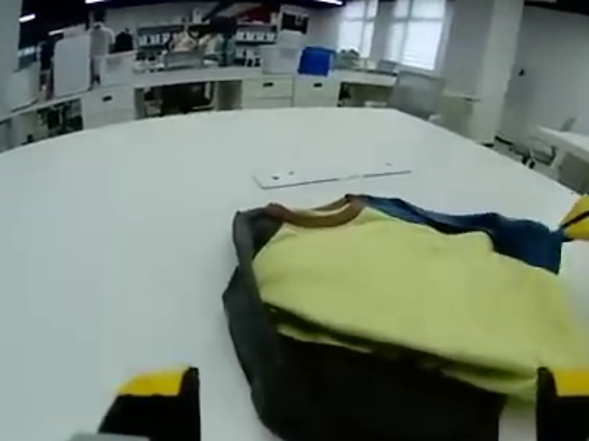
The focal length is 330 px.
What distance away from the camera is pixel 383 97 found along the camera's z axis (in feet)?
10.116

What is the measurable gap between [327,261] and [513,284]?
20.4cm

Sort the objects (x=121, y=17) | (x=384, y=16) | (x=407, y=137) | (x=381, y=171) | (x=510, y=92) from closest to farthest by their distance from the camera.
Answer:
(x=381, y=171)
(x=407, y=137)
(x=510, y=92)
(x=121, y=17)
(x=384, y=16)

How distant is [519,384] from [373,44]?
23.169 ft

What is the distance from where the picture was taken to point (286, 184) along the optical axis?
1.670 ft

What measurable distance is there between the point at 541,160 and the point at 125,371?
3523 mm

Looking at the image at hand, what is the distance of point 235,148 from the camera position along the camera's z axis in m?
0.659

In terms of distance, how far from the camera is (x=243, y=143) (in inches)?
26.97

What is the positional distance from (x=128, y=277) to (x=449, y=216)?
0.417 metres

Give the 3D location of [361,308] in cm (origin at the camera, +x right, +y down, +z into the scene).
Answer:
(5.4, 7.3, 26.4)

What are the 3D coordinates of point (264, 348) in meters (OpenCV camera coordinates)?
(-0.021, 0.080, 0.197)

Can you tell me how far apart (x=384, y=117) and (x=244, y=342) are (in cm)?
101.7

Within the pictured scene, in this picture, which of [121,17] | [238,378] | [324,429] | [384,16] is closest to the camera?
[324,429]

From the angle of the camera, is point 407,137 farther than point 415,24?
No

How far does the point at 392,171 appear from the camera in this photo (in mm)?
590

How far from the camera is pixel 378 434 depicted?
159 millimetres

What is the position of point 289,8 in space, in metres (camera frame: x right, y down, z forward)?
(-0.331, -4.432, 5.906)

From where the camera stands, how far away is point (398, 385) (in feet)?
0.624

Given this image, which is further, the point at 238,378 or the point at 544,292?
the point at 544,292

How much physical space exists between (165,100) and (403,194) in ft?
10.147

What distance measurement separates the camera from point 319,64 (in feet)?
8.435

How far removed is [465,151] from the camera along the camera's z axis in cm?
78.5
